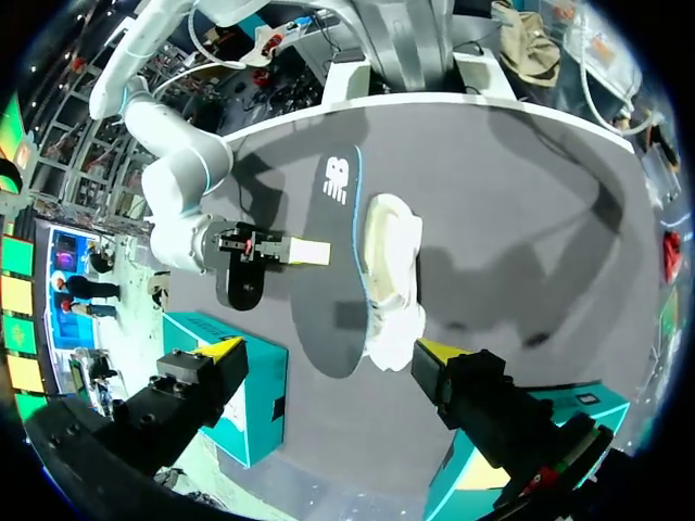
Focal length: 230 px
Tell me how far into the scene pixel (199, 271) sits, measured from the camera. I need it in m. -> roughly 0.304 m
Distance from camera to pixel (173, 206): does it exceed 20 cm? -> yes
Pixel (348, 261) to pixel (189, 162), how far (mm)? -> roughly 305 mm
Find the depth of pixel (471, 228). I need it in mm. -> roughly 370 mm
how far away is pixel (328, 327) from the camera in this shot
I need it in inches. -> roughly 9.1 in
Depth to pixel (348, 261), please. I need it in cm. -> roughly 22.6 cm
